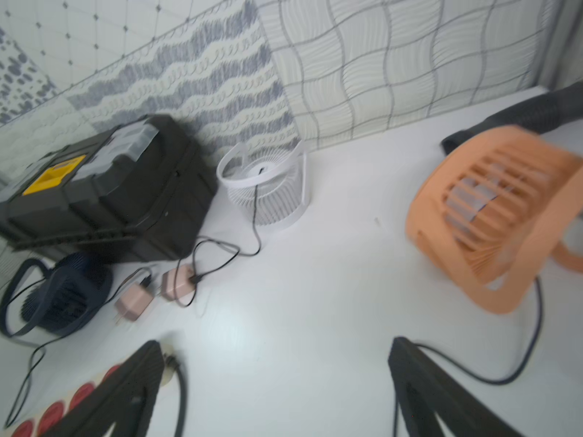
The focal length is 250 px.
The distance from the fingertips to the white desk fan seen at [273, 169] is 27.6 cm.
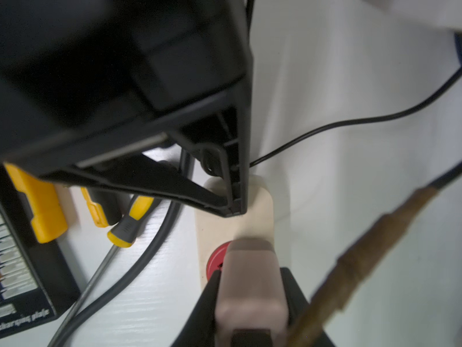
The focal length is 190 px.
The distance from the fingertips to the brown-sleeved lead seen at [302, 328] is 3.8 cm.
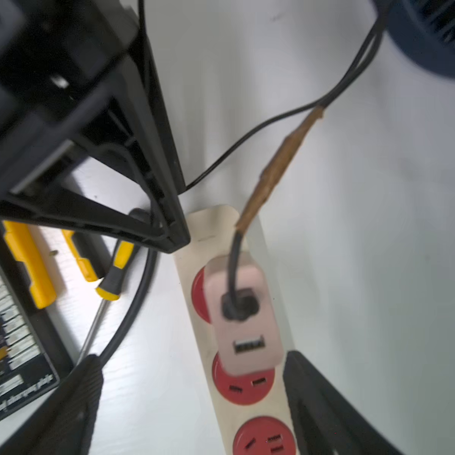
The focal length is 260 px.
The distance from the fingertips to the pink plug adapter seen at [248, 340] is 2.7 cm.
